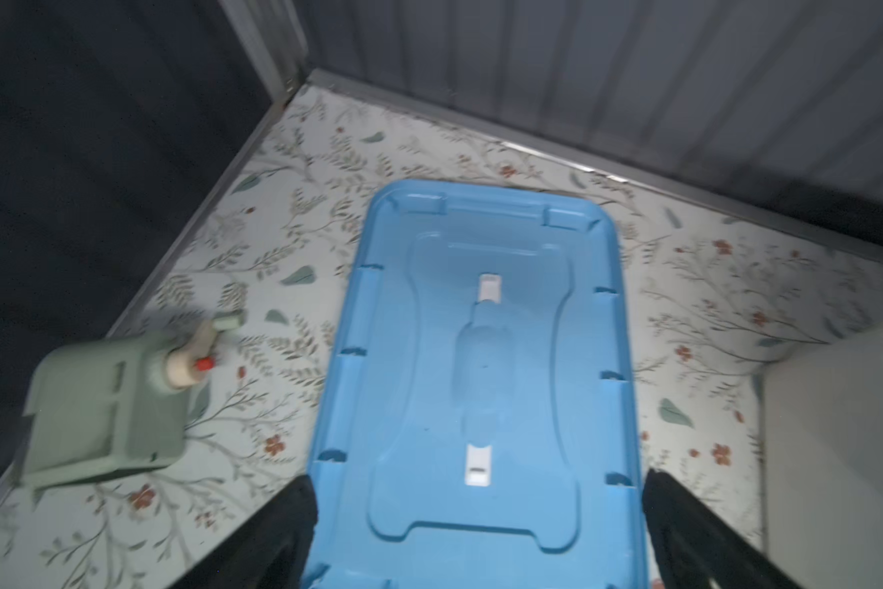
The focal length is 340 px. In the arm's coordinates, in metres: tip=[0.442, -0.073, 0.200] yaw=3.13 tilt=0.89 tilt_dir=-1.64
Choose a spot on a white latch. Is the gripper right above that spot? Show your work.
White latch: pixel (478, 455)
Going straight down, the gripper lands at: (459, 476)
Gap right in the picture: about 0.014 m
Gap up in the picture: about 0.014 m
Picture right, in the arm's axes = (cos(yaw), sin(yaw)) = (cos(3.13), sin(3.13)) = (-1.000, 0.012)
Picture up, in the arm's axes = (-sin(yaw), cos(yaw)) = (-0.012, -1.000)
Move = gap right * picture right + gap up * picture up = 0.014 * (-1.000, 0.012) + 0.014 * (-0.012, -1.000) = (-0.014, -0.014) m
Goal = tip + move = (0.442, -0.073) + (-0.014, -0.014) = (0.428, -0.087) m
Length of the move = sqrt((-0.014)^2 + (-0.014)^2) = 0.01980 m
Lined up (within 0.02 m)? 0.01980 < 0.02, so yes
